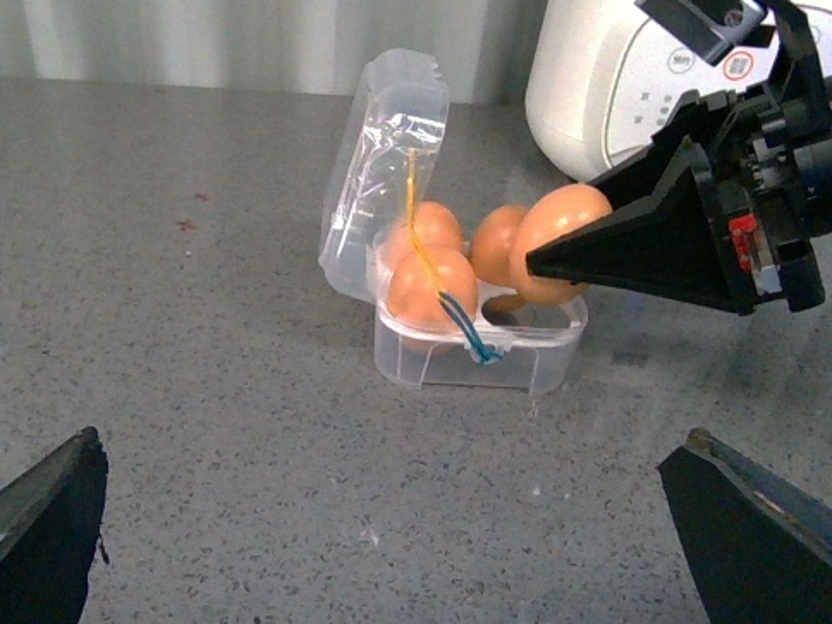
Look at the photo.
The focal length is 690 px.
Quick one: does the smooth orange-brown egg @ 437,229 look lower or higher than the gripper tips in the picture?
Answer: Higher.
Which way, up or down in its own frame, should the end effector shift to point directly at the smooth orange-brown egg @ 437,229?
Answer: Down.
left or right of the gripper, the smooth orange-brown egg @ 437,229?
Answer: Right.
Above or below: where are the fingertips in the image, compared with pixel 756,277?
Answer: Below.
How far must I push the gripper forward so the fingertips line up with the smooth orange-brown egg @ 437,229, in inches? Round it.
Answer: ~9 in.
